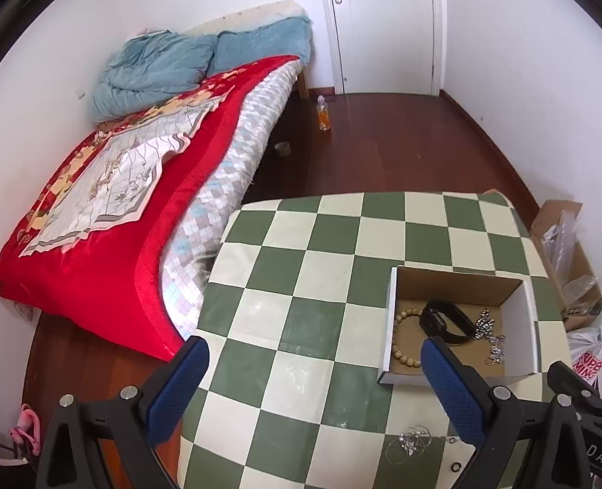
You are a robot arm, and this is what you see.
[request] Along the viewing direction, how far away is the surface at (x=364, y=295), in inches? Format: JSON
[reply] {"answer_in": 13.5}
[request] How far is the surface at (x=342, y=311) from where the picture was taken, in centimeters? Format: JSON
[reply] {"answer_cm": 33.4}
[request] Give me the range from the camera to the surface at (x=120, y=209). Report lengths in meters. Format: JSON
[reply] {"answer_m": 0.509}
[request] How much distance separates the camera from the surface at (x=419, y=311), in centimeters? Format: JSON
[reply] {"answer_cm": 30.6}
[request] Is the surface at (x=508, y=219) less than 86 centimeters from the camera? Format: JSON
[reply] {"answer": true}
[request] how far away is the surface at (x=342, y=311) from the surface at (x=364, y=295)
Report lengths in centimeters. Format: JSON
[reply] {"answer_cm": 3.9}
